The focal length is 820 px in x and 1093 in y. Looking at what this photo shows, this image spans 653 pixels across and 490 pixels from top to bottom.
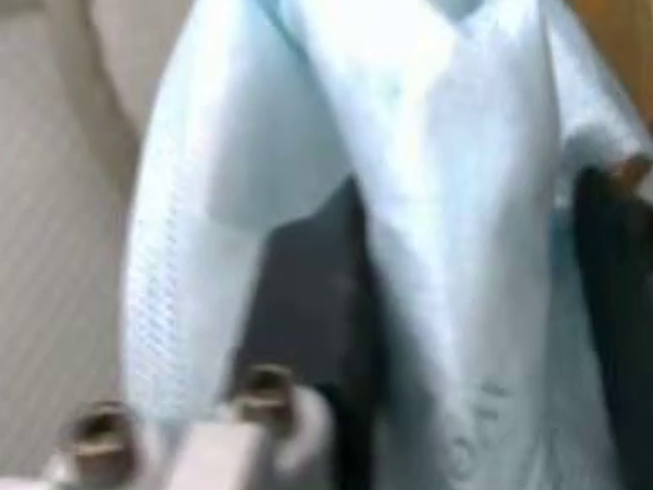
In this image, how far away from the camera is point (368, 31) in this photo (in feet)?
0.373

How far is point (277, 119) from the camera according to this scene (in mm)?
125

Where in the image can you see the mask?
[403,175]

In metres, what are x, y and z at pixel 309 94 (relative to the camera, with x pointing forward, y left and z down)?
(0.125, 0.002, -0.017)

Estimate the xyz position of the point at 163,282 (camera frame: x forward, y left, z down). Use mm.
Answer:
(127, 24, 4)

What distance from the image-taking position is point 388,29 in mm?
112

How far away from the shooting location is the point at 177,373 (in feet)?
0.411

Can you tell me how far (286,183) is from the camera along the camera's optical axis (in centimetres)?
12.5

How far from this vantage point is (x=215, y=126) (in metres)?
0.124

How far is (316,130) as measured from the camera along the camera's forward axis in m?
0.126

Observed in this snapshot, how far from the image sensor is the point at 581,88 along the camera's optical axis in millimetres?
122
